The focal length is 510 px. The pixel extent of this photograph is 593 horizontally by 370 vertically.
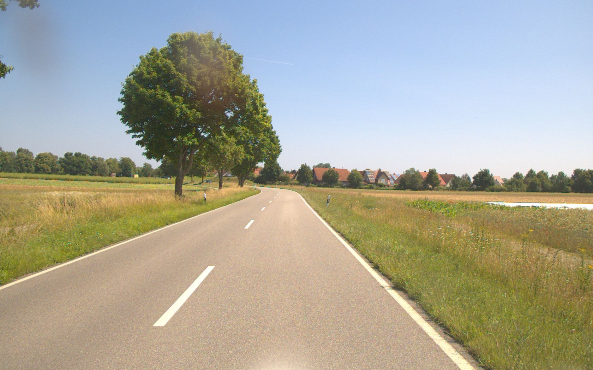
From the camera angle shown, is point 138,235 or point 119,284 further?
point 138,235

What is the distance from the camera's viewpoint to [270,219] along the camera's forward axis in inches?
863

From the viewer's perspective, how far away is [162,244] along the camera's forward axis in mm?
12855

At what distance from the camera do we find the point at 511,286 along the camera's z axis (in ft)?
25.3

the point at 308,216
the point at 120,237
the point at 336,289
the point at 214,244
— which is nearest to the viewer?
the point at 336,289

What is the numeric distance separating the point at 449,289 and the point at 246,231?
32.8 feet

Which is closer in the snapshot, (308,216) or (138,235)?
(138,235)

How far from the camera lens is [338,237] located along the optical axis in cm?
1480

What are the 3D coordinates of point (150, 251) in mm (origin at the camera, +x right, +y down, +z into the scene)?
(-3315, 1438, 11627)

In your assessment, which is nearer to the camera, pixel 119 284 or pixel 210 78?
pixel 119 284

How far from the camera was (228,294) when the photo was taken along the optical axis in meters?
7.11

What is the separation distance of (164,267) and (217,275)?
144 cm

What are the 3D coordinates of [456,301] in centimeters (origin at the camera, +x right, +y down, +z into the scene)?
(189, 131, 602)

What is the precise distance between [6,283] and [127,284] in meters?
1.88

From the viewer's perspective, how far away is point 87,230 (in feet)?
43.9

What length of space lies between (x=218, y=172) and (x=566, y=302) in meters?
61.9

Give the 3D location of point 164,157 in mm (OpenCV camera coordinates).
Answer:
(-8801, -1726, 33933)

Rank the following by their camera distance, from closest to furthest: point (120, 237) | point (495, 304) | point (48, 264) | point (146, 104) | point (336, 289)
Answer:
point (495, 304) < point (336, 289) < point (48, 264) < point (120, 237) < point (146, 104)

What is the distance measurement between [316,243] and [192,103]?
21.6 metres

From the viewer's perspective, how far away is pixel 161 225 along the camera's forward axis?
1801 cm

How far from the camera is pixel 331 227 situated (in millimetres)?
18543

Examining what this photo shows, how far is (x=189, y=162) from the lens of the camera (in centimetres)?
4046

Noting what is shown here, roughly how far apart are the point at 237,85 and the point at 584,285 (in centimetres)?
2852
